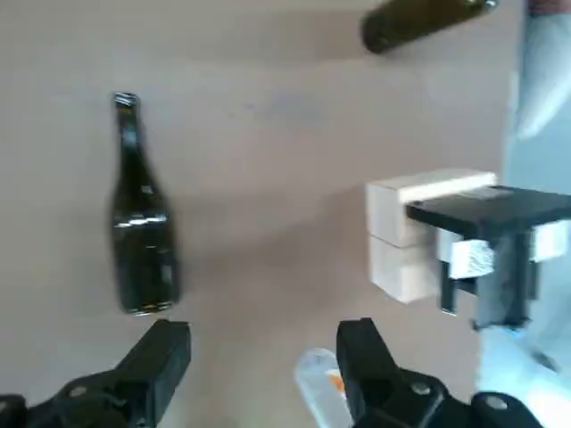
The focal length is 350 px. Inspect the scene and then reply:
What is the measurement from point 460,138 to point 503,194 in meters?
0.191

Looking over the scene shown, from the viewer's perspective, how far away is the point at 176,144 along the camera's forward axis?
0.511 metres

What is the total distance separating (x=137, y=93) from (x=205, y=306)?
0.346 meters

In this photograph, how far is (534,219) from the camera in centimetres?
42.6

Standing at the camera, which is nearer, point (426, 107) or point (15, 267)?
point (15, 267)

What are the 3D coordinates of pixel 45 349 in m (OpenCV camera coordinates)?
(-0.362, 0.197, 0.511)

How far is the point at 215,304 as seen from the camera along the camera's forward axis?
583mm

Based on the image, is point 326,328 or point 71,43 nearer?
point 71,43

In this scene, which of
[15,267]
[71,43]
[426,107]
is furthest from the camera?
[426,107]

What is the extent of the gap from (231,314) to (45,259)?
0.291 metres

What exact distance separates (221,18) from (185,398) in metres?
0.621

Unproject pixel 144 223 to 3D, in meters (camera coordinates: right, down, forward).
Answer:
(-0.189, 0.008, 0.455)

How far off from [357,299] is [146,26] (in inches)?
22.62

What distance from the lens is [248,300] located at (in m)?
0.602

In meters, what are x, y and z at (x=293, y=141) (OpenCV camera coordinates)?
(0.008, -0.126, 0.569)

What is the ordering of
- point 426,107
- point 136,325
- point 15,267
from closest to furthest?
point 15,267
point 136,325
point 426,107

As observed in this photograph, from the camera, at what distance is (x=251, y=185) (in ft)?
1.842

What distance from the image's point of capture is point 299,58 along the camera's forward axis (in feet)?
1.784

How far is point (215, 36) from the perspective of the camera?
1.634 feet

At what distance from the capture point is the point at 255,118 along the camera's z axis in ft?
1.775

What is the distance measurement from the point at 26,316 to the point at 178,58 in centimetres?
43.1

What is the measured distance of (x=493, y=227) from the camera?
1.358 feet
